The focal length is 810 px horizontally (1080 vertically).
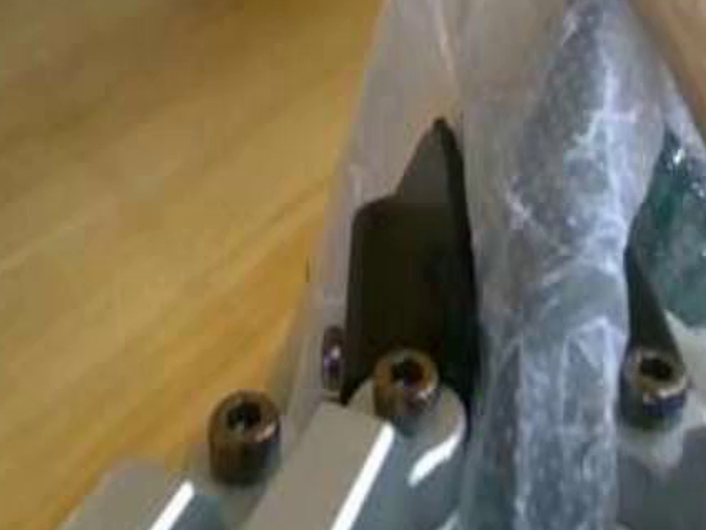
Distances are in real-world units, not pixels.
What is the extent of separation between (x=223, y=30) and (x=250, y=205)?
0.117 m

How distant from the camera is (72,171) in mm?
441

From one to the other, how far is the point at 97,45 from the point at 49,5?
39mm

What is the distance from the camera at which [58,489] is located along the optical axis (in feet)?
1.159

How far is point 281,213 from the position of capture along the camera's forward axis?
1.501 ft

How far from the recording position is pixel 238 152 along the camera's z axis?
1.557 feet

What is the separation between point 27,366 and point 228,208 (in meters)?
0.122

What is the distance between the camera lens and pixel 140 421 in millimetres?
377

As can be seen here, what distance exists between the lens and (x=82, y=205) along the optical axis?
431 millimetres

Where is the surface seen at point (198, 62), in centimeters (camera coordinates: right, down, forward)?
(-9.5, -9.5, 50.6)

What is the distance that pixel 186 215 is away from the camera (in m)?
0.442

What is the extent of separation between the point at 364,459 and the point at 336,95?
44.2 centimetres

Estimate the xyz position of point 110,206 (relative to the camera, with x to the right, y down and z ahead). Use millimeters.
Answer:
(-127, -24, 435)

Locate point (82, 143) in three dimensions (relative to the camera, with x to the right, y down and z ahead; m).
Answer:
(-0.148, -0.051, 0.453)

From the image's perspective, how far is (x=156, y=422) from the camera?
37.7 centimetres

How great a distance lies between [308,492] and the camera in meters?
0.082
